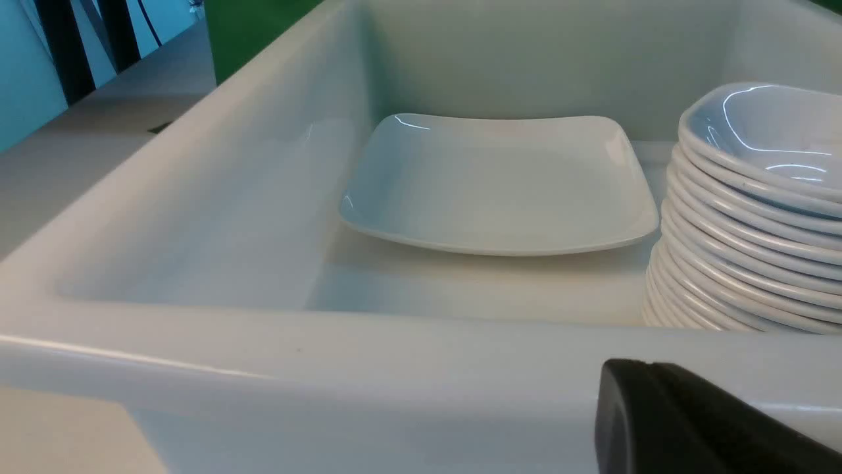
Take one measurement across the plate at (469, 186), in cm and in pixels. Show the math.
Physical span ≈ 24.2 cm
Edges: (349, 183), (648, 187)
Span in the image = √((648 − 349)² + (187 − 183)²) = 299 px
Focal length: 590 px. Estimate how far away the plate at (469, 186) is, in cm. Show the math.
Distance = focal length × physical span / span in the image = 590 × 24.2 / 299 = 47.8 cm
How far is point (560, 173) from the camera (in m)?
0.522
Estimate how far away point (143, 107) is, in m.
0.767
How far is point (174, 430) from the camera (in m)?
0.227
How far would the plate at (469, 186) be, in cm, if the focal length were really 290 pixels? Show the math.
Distance = focal length × physical span / span in the image = 290 × 24.2 / 299 = 23.5 cm
